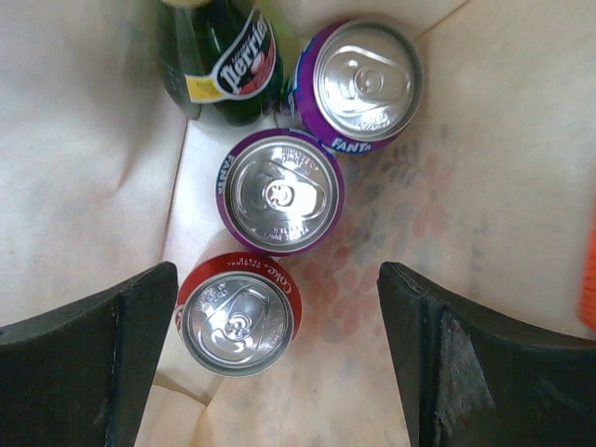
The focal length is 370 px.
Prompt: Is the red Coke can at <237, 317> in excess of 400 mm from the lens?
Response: no

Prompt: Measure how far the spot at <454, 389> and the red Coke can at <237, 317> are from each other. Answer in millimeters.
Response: approx. 115 mm

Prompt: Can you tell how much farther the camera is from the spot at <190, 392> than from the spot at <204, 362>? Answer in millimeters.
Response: approx. 109 mm

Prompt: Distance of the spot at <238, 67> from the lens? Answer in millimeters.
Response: approx. 156 mm

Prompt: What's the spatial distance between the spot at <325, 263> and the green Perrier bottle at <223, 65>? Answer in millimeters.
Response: approx. 130 mm

